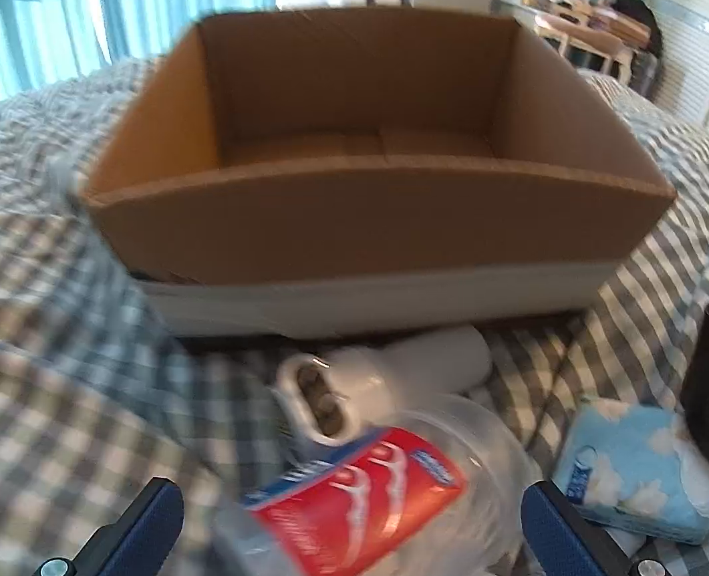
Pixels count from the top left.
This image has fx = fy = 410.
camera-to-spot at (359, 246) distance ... 13.4 cm
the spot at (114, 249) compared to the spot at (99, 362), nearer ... the spot at (114, 249)
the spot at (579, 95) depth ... 18.1 cm
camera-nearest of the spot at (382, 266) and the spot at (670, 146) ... the spot at (382, 266)
